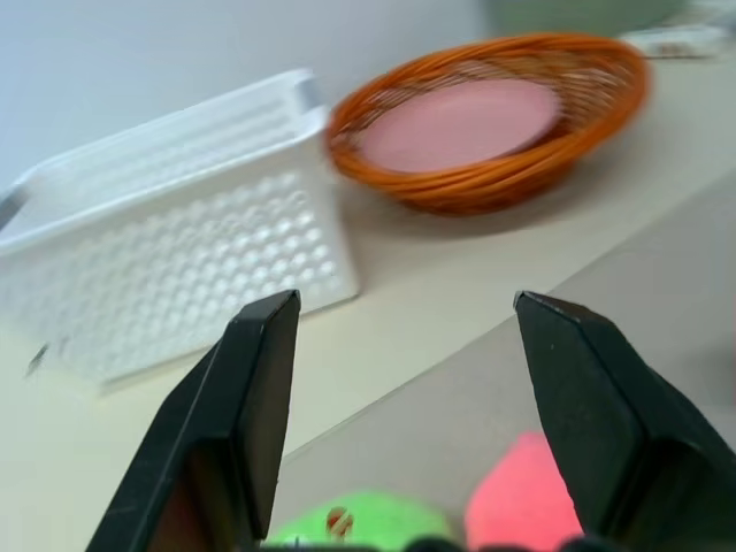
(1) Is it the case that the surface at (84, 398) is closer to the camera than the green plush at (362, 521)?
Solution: nope
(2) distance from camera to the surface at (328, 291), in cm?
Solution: 33.3 centimeters
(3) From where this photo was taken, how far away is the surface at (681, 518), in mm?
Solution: 62 millimeters
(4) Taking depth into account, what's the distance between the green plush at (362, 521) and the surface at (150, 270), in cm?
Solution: 21.3 centimeters
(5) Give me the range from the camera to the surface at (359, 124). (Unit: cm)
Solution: 45.9 centimeters
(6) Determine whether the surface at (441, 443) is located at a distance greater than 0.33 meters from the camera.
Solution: nope
